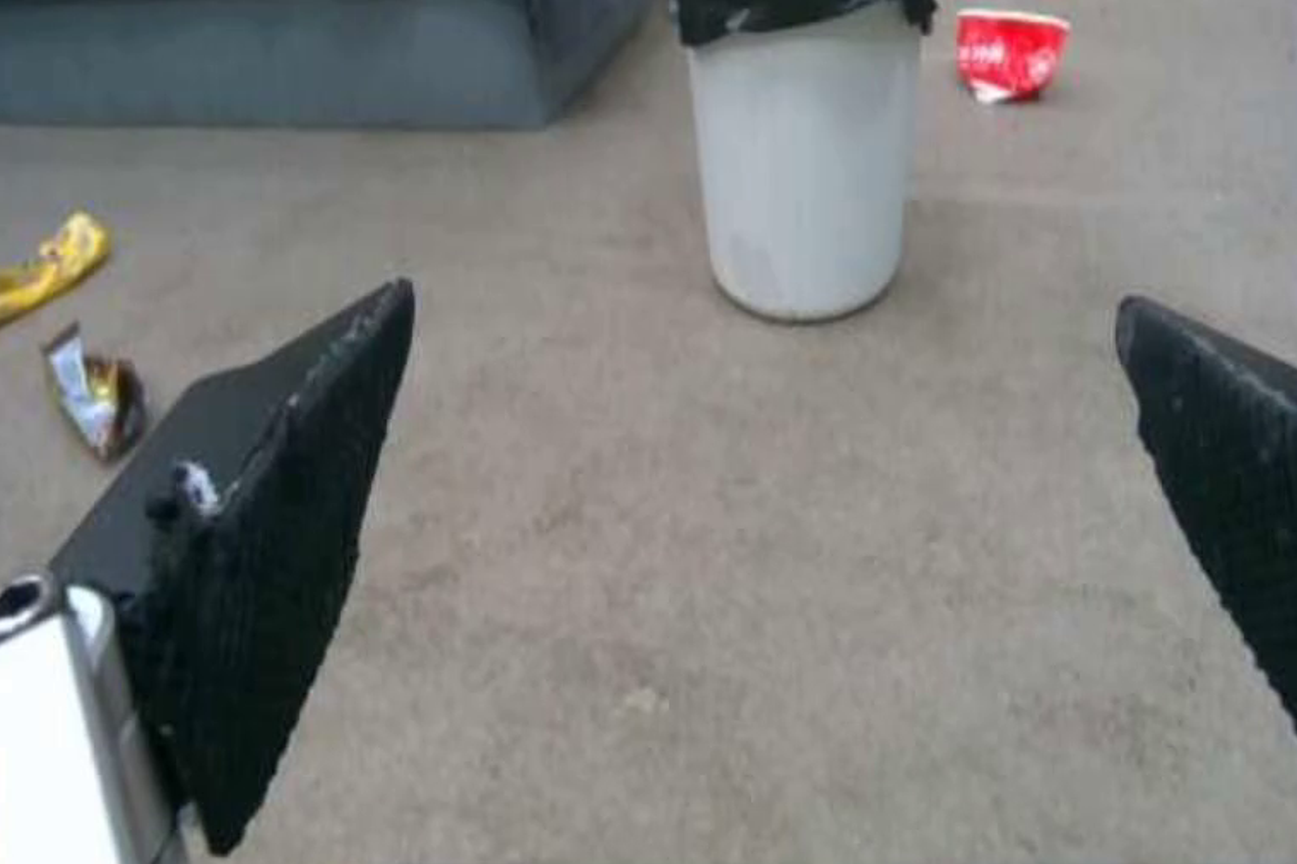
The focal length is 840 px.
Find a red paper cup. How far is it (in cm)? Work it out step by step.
Position in the image: (1008, 52)
Edge pixels: (956, 54), (1059, 61)
Apparent size = √((1059 − 956)² + (61 − 54)²) = 103 px
Real size ≈ 13.4 cm
Distance from the camera = focal length × real size / apparent size = 840 × 13.4 / 103 = 109.3 cm
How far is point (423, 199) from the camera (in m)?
1.077
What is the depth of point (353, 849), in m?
0.455
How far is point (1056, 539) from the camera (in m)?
0.568
